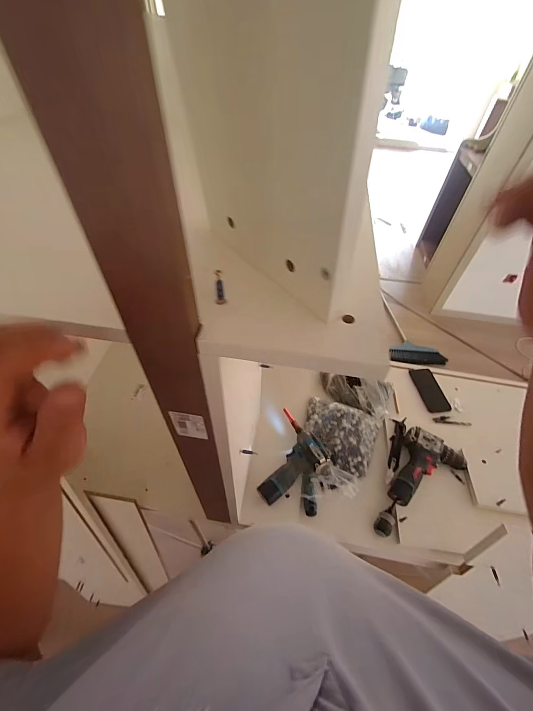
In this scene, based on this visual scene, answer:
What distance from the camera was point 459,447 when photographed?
2.959 ft

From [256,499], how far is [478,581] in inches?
19.92

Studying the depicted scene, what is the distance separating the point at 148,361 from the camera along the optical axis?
29.8cm

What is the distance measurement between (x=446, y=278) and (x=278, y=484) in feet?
6.701

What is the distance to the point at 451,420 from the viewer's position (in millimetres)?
966

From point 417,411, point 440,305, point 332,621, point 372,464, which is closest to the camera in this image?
point 332,621

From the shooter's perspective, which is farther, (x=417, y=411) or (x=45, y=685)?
(x=417, y=411)

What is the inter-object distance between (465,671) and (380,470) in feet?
2.071

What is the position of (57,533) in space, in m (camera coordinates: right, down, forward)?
(-0.211, 0.180, 0.320)

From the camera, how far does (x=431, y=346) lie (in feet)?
7.030

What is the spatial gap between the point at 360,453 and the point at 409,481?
132mm

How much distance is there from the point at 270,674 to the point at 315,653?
0.036 metres

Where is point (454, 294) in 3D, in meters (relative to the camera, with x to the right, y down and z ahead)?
(1.292, -0.418, 2.180)

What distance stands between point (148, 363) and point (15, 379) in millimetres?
113

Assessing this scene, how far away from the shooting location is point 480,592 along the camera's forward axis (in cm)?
67.0

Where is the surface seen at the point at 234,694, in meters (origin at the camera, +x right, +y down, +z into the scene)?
(-0.022, 0.231, 0.216)

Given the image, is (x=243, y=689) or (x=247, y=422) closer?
(x=243, y=689)

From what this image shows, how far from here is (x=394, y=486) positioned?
790mm

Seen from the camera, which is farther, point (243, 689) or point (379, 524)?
point (379, 524)

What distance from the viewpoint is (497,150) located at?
1.930 m

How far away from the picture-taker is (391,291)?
2536mm

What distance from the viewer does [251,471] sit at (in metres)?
0.828

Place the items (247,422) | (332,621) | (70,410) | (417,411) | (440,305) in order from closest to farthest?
(70,410)
(332,621)
(247,422)
(417,411)
(440,305)
